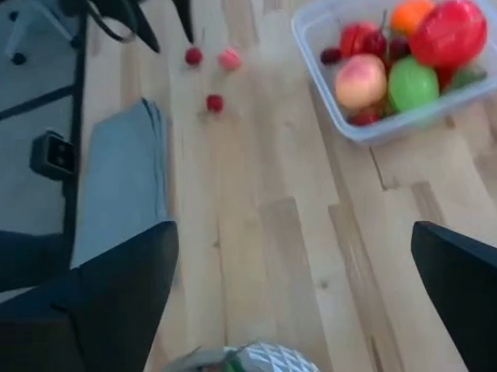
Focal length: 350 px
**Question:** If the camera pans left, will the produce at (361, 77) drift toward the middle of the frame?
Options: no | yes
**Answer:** no

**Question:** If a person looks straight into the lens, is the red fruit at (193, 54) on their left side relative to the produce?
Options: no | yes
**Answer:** no

